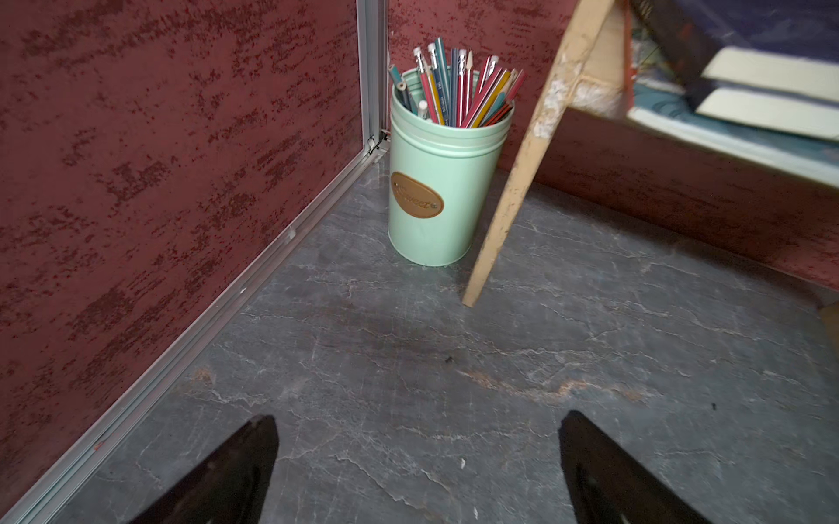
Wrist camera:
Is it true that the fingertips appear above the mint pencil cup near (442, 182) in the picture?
no
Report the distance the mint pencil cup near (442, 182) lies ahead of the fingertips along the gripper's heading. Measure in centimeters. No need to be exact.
roughly 19 cm
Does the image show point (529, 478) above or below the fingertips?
below
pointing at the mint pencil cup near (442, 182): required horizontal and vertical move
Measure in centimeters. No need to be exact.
2 cm right, then 3 cm up
